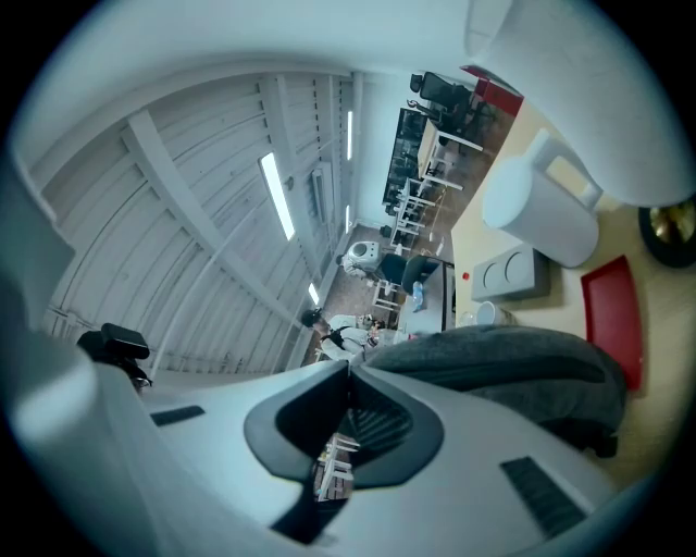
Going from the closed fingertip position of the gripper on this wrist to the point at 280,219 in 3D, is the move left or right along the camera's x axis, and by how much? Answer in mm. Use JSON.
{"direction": "left", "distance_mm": 826}

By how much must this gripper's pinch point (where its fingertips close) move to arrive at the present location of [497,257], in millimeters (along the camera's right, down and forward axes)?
(433, -104, 257)

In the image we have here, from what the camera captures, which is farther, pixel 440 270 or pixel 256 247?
pixel 256 247

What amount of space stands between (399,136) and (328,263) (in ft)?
13.39

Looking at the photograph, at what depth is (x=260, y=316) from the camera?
283.7 cm

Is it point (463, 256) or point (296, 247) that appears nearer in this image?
point (463, 256)

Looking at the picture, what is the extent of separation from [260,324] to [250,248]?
1.49 meters

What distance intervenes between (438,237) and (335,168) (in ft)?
9.73

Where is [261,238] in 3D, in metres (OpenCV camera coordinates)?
(-1.372, -0.592, 2.449)

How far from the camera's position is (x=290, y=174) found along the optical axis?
192.9cm

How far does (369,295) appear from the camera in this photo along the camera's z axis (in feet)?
14.99

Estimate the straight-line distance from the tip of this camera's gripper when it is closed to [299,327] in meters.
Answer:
4.32

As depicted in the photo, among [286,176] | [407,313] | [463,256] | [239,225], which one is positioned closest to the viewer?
[463,256]

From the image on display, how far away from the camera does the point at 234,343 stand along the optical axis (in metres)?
2.22

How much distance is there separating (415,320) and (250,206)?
2.45 metres

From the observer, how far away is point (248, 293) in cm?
241.7

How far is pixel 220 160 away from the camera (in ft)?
4.36

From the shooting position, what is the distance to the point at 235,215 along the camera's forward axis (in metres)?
1.82

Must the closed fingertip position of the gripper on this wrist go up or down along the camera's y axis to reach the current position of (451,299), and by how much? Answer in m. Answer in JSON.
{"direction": "down", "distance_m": 0.075}

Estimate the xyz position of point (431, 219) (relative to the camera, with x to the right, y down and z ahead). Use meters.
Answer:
(1.938, -1.283, 3.390)

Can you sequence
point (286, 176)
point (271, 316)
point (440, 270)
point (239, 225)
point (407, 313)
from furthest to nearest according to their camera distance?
point (271, 316) > point (286, 176) > point (239, 225) > point (407, 313) > point (440, 270)

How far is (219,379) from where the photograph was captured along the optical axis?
1.75m

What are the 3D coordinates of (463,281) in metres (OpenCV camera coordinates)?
(0.509, 0.025, 0.621)

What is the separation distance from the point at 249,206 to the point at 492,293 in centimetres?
262.8

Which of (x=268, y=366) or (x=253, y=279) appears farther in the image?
(x=268, y=366)

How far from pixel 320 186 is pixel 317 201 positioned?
0.40m

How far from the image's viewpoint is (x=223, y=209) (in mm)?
1621
